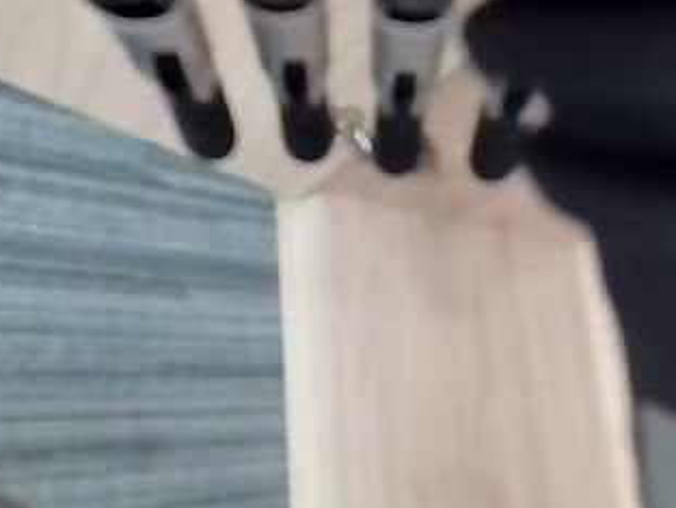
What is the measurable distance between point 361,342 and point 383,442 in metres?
0.083

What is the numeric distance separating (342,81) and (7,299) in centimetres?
28.2

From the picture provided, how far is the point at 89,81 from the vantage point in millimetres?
462

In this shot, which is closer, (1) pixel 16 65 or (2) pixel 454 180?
(1) pixel 16 65

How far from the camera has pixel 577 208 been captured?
56 mm

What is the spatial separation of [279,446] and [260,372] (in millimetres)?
65

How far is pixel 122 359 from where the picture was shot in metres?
0.512

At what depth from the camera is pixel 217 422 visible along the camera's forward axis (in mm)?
533

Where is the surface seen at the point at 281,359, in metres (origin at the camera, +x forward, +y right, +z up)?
(0.580, -0.050, -0.094)

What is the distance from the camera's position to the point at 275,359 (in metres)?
0.578

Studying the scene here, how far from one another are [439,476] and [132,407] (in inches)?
9.97

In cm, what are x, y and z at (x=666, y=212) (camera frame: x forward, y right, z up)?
(4.8, 2.5, 0.3)

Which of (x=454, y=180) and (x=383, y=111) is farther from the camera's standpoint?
(x=454, y=180)

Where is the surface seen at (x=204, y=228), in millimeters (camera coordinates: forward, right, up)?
(581, -115, 22)

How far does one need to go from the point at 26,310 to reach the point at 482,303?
0.387 meters

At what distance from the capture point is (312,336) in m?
0.545

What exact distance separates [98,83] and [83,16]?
6.5 centimetres

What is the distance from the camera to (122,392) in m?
0.504

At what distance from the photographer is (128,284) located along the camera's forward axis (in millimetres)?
533

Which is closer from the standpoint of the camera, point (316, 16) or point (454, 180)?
point (316, 16)

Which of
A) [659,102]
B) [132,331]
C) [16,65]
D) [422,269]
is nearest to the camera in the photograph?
[659,102]

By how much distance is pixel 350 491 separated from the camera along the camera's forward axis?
49.9 cm

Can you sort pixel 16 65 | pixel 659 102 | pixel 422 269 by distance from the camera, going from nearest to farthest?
pixel 659 102
pixel 16 65
pixel 422 269
